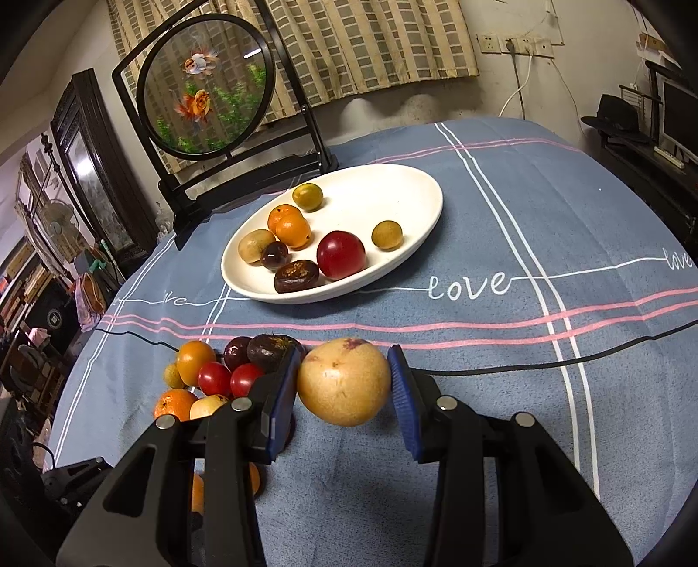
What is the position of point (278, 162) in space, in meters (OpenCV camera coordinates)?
(-0.122, -0.222, 0.442)

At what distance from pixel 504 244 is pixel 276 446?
22.2 cm

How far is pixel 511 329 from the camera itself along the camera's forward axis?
0.151m

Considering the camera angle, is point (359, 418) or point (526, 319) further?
point (526, 319)

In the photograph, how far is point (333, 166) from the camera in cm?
45.0

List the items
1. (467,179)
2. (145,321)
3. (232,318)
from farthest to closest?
1. (145,321)
2. (467,179)
3. (232,318)

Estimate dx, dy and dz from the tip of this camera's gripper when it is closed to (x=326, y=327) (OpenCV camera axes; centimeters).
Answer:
(-1.6, -0.3, 8.1)

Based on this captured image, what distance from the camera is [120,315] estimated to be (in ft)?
1.159

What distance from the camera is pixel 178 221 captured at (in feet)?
1.591

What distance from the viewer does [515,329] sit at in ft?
0.491

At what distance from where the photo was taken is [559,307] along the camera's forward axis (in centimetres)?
14.1

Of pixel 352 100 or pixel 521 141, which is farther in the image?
pixel 352 100

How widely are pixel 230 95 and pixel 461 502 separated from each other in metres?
0.536

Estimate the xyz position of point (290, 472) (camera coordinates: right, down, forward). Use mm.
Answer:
(-34, 117, 134)

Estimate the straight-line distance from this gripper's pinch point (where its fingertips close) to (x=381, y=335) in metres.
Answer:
0.062

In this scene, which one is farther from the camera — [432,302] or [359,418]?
[432,302]

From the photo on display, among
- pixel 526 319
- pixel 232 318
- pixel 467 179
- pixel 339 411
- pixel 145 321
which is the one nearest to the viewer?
pixel 339 411

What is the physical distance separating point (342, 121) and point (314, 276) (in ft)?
3.146

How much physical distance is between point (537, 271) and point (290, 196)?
1.080 ft

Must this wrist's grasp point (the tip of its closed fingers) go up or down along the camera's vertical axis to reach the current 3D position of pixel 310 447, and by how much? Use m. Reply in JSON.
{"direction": "down", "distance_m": 0.065}

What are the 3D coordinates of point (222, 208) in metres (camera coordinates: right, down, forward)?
(-0.279, -0.172, 0.543)

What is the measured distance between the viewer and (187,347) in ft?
0.665

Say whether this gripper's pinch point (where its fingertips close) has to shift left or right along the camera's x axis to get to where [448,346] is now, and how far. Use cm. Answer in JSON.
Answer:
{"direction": "right", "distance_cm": 6.5}

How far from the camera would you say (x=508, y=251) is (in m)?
0.194

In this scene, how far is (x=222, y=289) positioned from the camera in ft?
0.984

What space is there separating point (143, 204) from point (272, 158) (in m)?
0.924

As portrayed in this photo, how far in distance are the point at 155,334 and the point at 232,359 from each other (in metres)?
0.185
